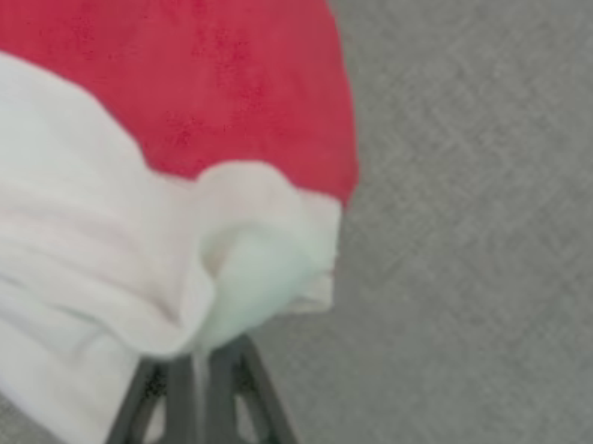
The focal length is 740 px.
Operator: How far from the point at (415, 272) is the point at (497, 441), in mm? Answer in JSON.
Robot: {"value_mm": 51}
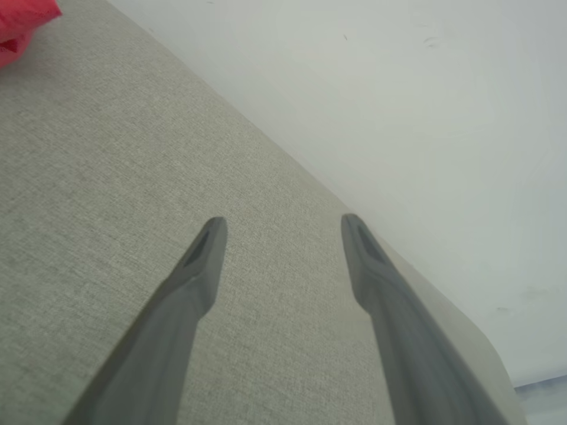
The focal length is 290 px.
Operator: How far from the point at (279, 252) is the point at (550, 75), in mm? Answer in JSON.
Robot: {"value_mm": 579}
